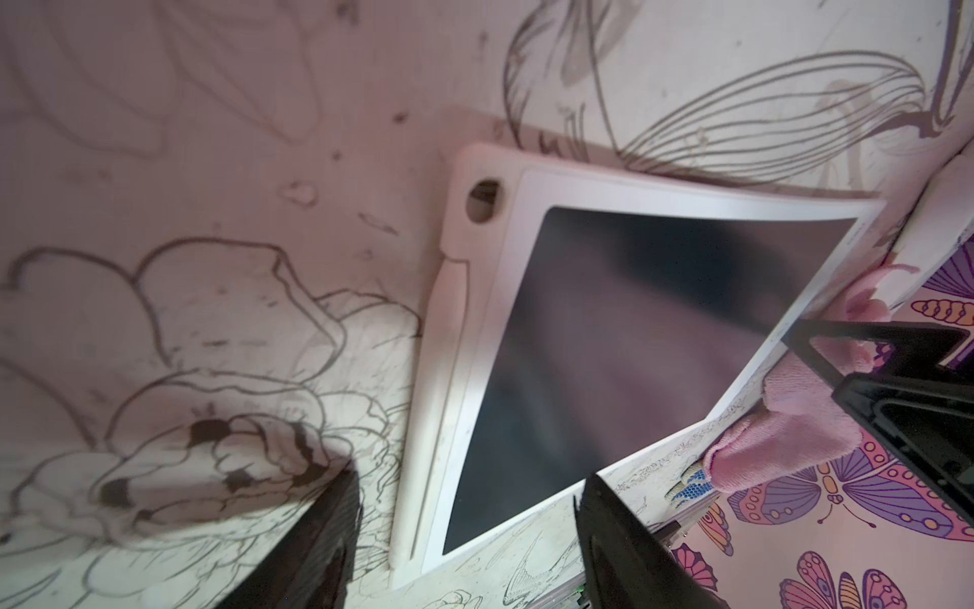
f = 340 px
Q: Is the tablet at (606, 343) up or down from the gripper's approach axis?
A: Up
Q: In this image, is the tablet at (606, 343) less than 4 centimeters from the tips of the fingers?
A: No
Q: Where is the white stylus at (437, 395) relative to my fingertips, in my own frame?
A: Left by 0.9 centimeters, up by 2.6 centimeters, forward by 0.7 centimeters
